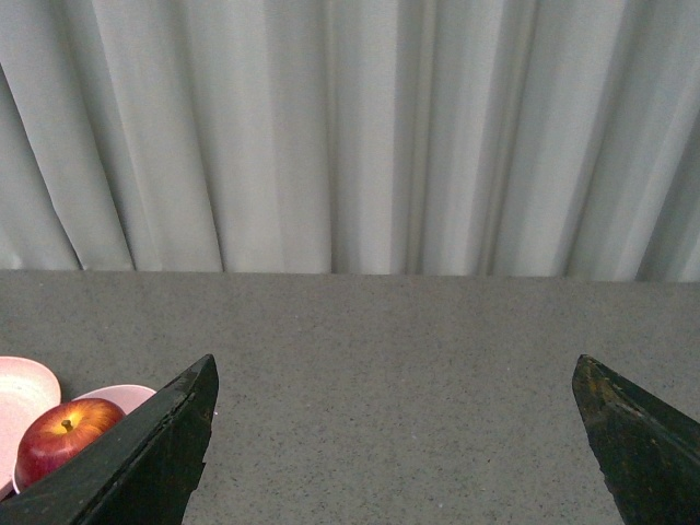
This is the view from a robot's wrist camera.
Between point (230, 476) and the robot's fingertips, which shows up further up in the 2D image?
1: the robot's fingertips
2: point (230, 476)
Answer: 1
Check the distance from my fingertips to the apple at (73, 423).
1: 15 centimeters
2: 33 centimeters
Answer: 2
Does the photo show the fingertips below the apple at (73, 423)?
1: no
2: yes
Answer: 1
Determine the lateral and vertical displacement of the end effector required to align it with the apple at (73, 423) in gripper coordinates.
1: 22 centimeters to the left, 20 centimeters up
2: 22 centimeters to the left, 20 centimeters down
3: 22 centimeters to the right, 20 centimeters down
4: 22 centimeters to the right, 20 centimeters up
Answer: 2
